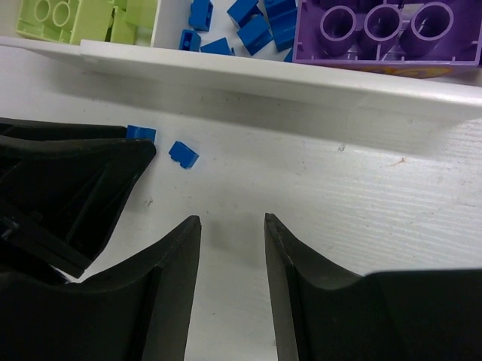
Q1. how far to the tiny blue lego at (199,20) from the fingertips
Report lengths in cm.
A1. Approximately 11.9cm.

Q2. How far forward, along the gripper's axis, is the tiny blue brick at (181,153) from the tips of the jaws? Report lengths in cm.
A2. Approximately 5.3cm.

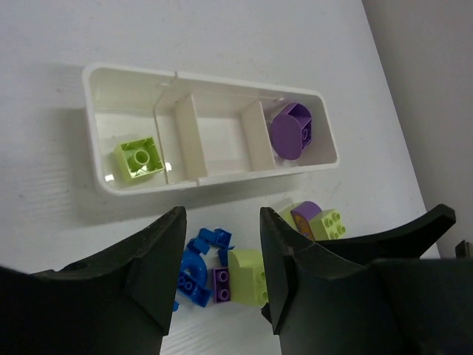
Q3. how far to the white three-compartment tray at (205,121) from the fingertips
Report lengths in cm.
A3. Approximately 18.9cm.

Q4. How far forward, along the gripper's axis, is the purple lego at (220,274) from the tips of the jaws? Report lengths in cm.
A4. Approximately 2.0cm.

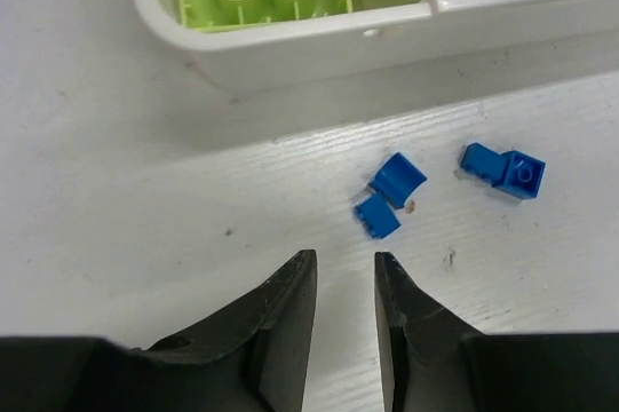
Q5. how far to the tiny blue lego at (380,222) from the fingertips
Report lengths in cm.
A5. Approximately 2.6cm.

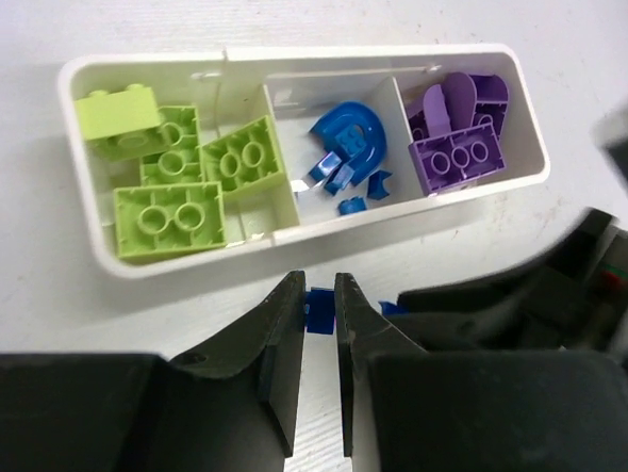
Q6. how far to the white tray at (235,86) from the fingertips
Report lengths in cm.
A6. Approximately 13.3cm.

